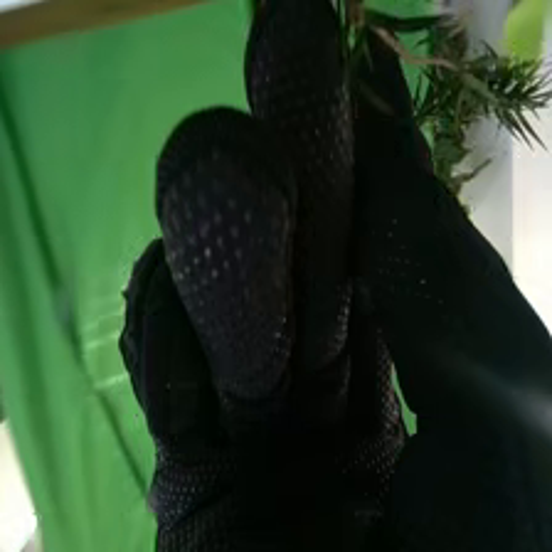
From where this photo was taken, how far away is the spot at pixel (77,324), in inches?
About 44.9 in.

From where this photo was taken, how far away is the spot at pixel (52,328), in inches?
About 44.2 in.

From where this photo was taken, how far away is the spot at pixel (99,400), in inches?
About 46.5 in.

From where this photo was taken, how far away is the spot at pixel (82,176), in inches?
About 43.1 in.

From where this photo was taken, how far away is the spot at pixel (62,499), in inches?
About 46.8 in.

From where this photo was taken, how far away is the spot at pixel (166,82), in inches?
About 43.8 in.

